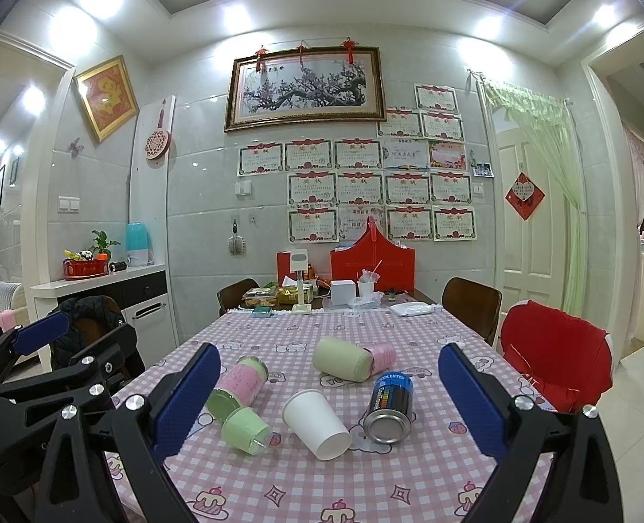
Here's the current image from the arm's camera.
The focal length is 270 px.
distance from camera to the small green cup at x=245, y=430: 0.291 meters
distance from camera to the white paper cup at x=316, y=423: 0.302 meters
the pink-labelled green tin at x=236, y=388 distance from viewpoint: 0.380 meters
